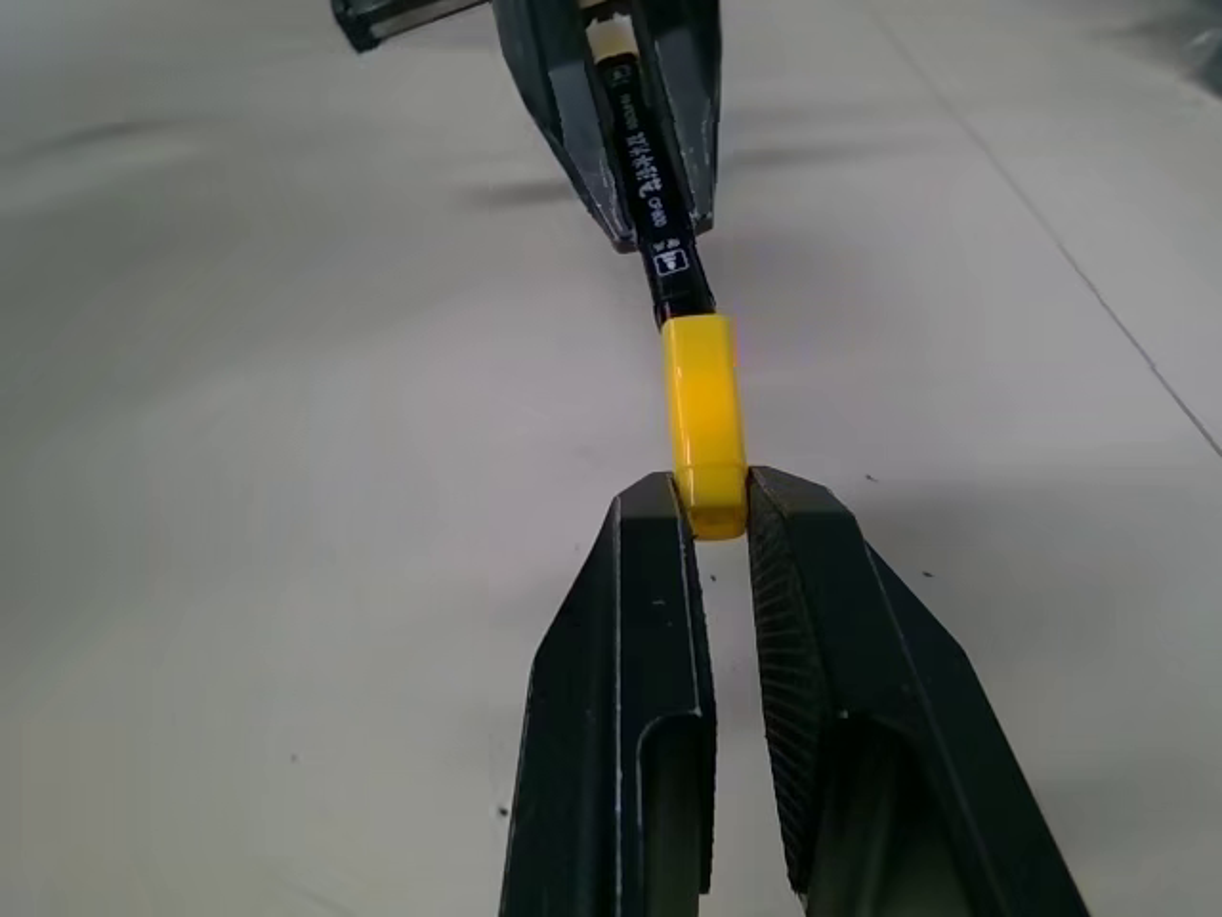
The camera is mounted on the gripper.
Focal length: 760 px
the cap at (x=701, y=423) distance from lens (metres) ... 0.099
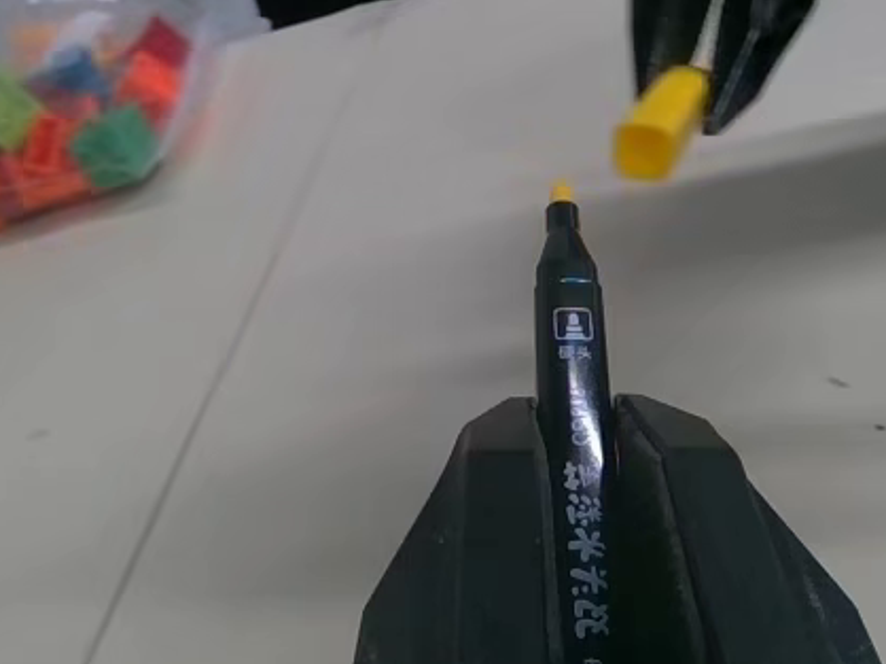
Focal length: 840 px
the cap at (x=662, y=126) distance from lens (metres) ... 0.137
